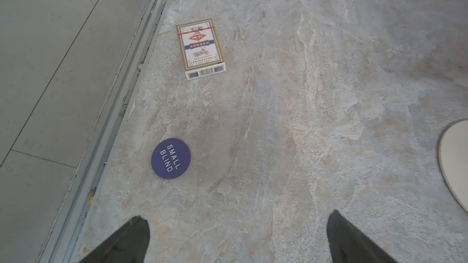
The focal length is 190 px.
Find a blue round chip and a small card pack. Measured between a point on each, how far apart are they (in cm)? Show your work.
Blue round chip: at (170, 158), depth ≈ 23.4 cm
Small card pack: at (197, 38), depth ≈ 29.3 cm
Difference across the image ≈ 15.8 cm
Depth difference = 29.3 - 23.4 = 5.9 cm
Straight-line distance = √(difference across the image² + depth difference²) = √(15.8² + 5.9²) = 16.9 cm
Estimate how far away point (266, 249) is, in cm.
19.9
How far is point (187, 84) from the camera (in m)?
0.281
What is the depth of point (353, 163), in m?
0.234
